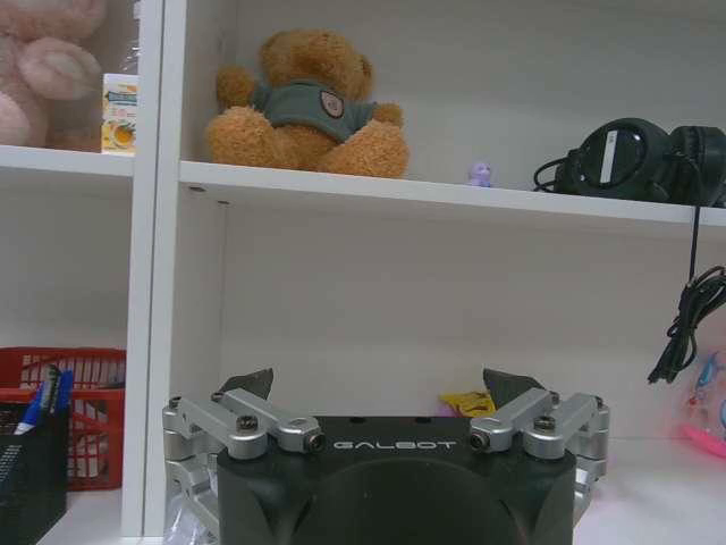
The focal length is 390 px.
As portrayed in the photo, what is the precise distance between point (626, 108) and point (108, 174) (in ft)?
2.269

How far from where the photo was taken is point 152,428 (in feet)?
1.134

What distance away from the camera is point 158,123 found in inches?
13.17

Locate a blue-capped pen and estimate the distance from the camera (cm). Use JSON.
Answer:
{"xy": [36, 407], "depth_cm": 34.1}

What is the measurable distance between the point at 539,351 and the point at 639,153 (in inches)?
12.50

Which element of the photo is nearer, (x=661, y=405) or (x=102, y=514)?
(x=102, y=514)

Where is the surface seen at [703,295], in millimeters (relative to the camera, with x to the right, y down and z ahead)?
(317, 36, 360)

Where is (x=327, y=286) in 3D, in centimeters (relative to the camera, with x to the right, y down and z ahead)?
(-4.8, 4.2, 56.1)

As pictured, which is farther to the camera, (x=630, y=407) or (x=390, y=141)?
(x=630, y=407)

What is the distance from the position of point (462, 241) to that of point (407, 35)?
0.301 meters

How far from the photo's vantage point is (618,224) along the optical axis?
1.430 ft

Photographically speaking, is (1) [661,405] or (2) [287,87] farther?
(1) [661,405]

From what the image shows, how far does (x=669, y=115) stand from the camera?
0.602m

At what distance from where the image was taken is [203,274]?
43.9cm

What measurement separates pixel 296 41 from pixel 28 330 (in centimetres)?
49.5

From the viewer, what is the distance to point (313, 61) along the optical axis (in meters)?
0.450

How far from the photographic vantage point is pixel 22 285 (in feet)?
1.630

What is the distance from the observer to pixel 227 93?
449 millimetres
